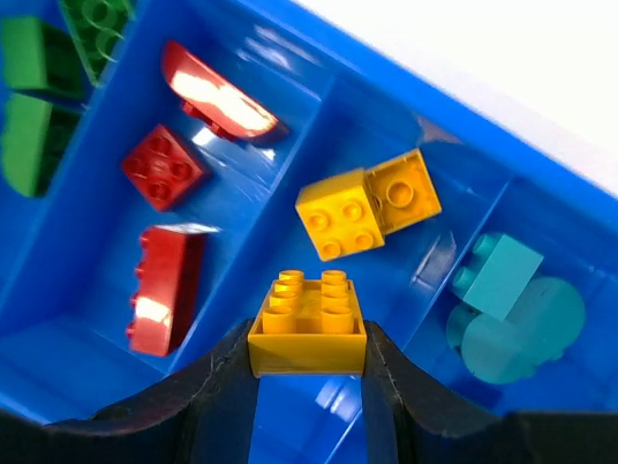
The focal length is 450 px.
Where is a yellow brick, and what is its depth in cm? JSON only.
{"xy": [336, 208], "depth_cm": 20.0}
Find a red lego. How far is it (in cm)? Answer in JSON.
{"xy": [164, 170], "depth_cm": 22.8}
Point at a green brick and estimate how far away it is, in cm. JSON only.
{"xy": [38, 127], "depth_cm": 21.6}
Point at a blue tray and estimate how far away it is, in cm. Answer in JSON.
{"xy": [42, 282], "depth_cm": 21.9}
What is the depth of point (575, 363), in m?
0.215
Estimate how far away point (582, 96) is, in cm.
23.4
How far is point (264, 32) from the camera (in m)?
0.179
